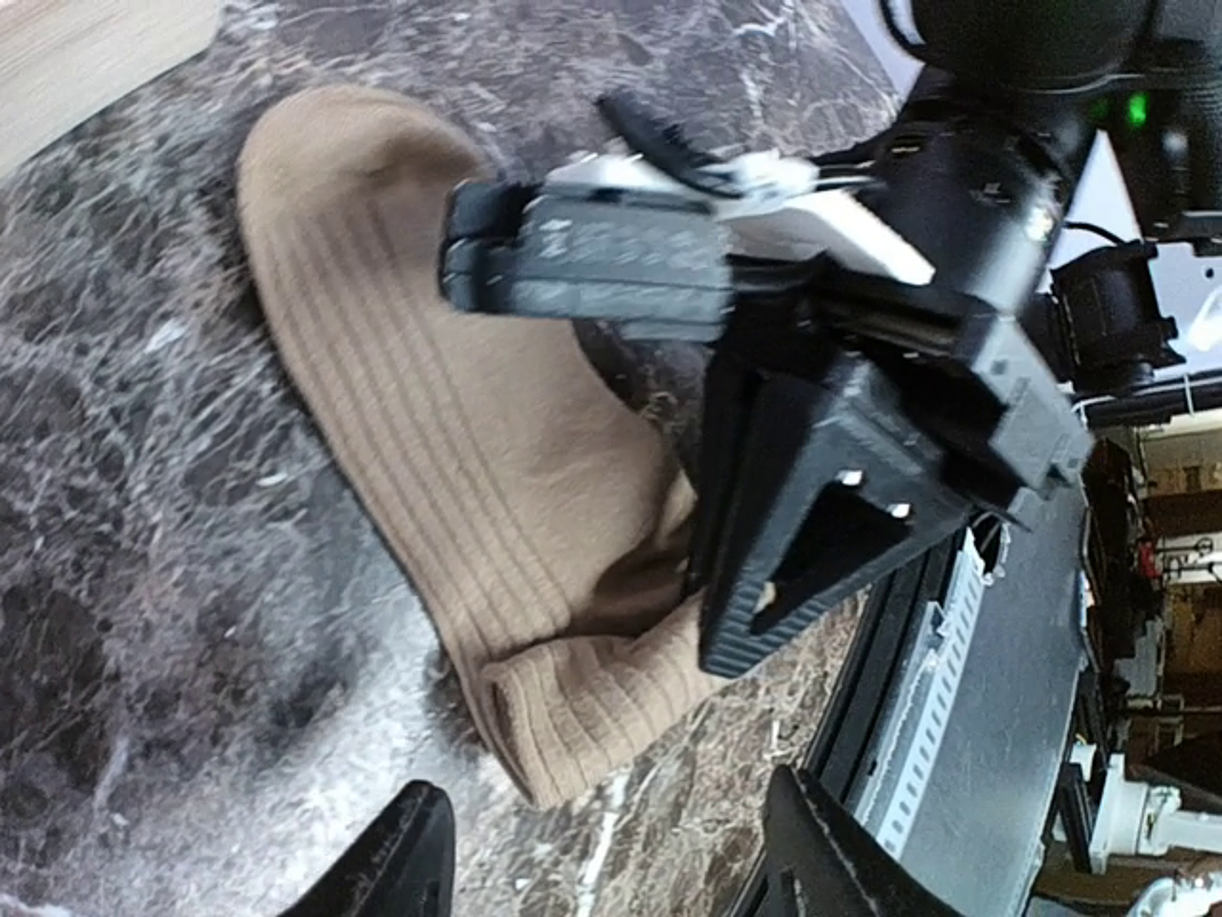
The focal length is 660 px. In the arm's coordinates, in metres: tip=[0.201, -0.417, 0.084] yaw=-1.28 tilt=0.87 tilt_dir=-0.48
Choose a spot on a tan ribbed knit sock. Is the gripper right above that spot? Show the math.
Tan ribbed knit sock: at (531, 505)
Where the gripper would land: (423, 725)
Gap right in the picture ~ 0.030 m
Gap up in the picture ~ 0.056 m
Picture right, in the arm's axes = (cos(yaw), sin(yaw)) = (cos(-1.28), sin(-1.28)) = (0.287, -0.958)
Picture up, in the arm's axes = (-sin(yaw), cos(yaw)) = (0.958, 0.287)
Move = gap right * picture right + gap up * picture up = 0.030 * (0.287, -0.958) + 0.056 * (0.958, 0.287) = (0.062, -0.013) m
Goal = tip + move = (0.201, -0.417) + (0.062, -0.013) = (0.263, -0.430) m
Length of the move = sqrt(0.062**2 + (-0.013)**2) = 0.063 m
Lined up (within 0.02 m)? 0.063 >= 0.02, so no
